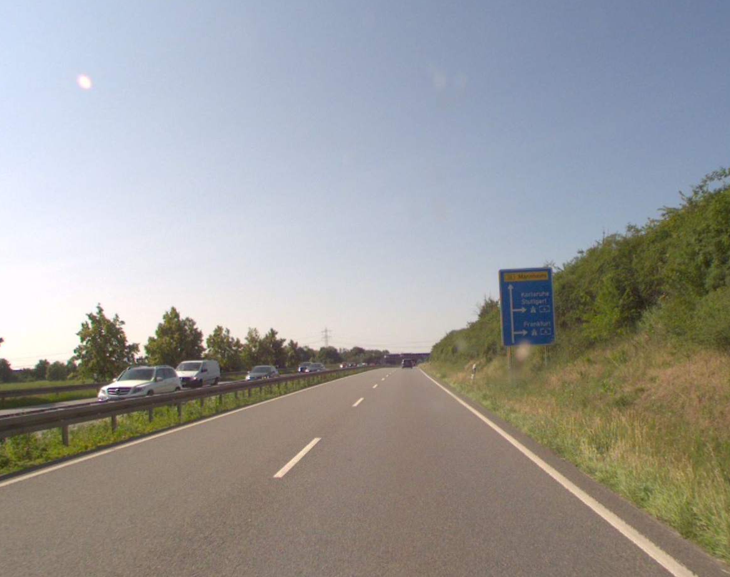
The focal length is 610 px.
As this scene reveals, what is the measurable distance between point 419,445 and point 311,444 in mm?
1894

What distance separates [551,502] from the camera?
5.99m

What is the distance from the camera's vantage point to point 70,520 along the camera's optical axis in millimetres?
5848

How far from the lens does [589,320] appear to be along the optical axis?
2156cm

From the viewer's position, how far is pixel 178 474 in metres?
8.05

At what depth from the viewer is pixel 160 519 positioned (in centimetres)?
570

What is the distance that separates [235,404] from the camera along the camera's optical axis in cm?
2135

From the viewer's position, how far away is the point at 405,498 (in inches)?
248

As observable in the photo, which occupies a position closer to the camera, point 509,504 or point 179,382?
point 509,504

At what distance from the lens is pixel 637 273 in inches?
879

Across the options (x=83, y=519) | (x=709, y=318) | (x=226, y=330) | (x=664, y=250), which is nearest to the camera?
(x=83, y=519)

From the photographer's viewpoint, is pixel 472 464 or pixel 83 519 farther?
pixel 472 464

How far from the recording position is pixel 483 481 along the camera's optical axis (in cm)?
707

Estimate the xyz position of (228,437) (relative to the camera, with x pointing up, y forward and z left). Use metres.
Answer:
(-2.95, 11.95, 2.67)

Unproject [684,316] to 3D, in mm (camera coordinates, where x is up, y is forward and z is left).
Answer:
(-724, 15315, -8331)

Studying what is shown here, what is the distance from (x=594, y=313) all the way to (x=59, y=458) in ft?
59.2

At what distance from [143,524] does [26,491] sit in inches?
104

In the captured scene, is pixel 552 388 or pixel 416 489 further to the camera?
pixel 552 388

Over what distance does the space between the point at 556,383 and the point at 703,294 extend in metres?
7.78

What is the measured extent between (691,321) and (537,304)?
13628 mm

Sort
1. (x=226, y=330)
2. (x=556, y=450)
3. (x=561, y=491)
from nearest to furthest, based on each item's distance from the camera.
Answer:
(x=561, y=491) → (x=556, y=450) → (x=226, y=330)

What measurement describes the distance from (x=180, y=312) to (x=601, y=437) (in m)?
55.6

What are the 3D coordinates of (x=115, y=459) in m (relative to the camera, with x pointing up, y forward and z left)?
(-2.70, 9.57, 3.91)
